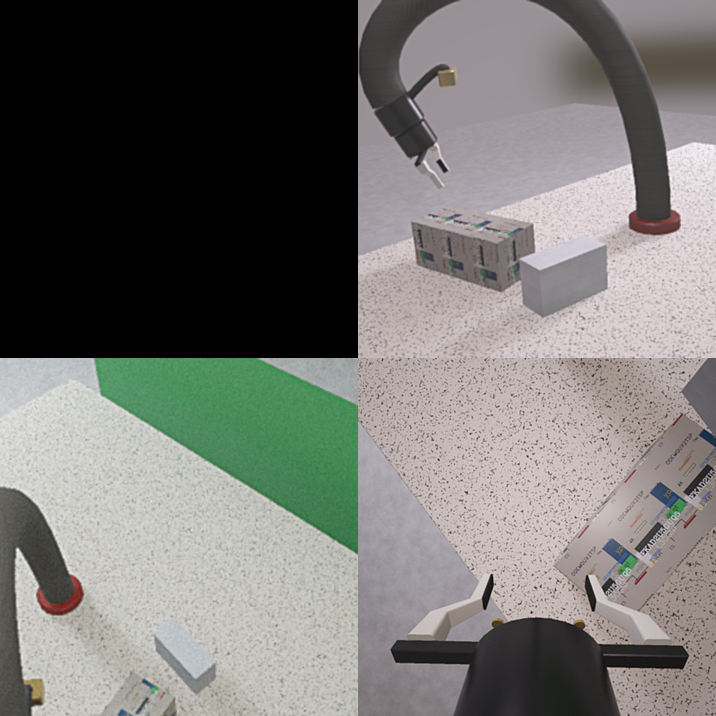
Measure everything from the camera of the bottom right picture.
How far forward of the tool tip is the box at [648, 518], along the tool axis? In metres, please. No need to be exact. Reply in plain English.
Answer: Along the tool axis, the box at [648, 518] sits beyond the tool tip by 0.05 metres.
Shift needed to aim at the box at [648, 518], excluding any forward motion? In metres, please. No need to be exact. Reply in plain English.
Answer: To line the gripper up with the box at [648, 518], it should move 0.10 metres right and 0.03 metres up.
